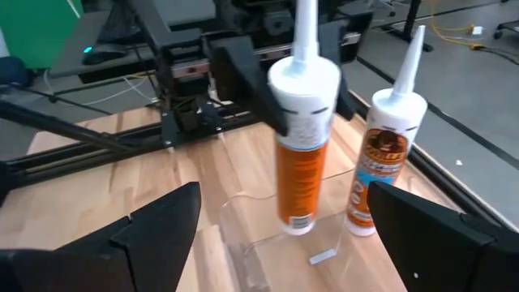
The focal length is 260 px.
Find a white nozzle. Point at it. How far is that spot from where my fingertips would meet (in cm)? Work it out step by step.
Where the fingertips would meet: at (288, 190), depth ≈ 10.9 cm
White nozzle: at (305, 47), depth ≈ 16.4 cm
Ahead = object depth - fingertip depth = 16.4 - 10.9 = 5.5 cm
Right of the fingertips ≈ 1.6 cm
Down from the fingertips ≈ -8.0 cm
Total distance = √(ahead² + right² + down²) = √(5.5² + 1.6² + (-8.0)²) = 9.8 cm
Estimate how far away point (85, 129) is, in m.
0.490
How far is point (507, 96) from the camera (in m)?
2.038
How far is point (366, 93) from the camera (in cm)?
221.6
